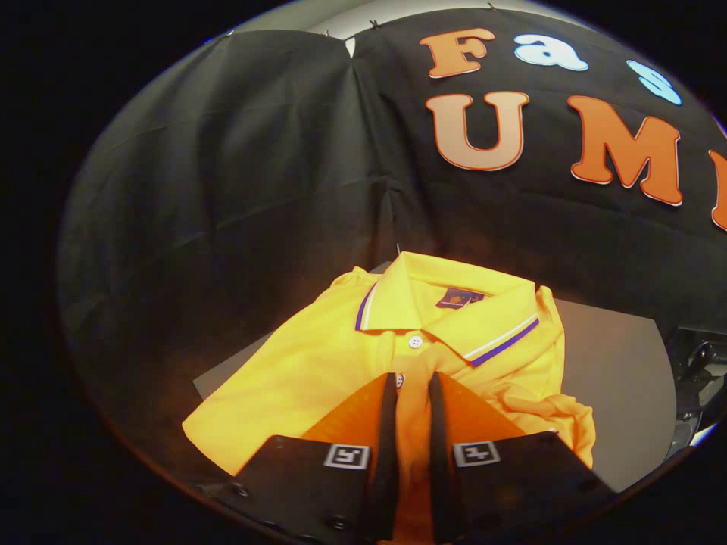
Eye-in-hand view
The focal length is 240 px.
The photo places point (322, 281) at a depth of 798 millimetres.
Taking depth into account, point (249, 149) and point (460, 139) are 607 millimetres apart.
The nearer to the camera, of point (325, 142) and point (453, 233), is point (325, 142).
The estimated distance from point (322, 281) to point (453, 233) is 485 millimetres.
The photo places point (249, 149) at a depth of 490 millimetres.
